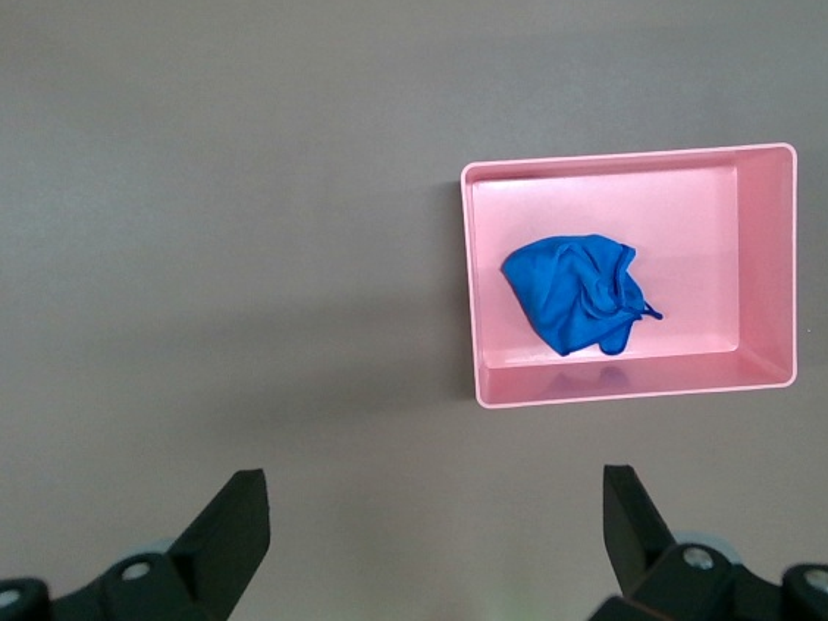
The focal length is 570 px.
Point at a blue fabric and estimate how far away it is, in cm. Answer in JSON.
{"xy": [576, 289], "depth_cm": 61.6}
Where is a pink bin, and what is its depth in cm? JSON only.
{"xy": [706, 216], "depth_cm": 64.1}
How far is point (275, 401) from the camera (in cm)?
66.9
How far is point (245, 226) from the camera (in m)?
0.64
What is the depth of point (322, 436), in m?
0.68
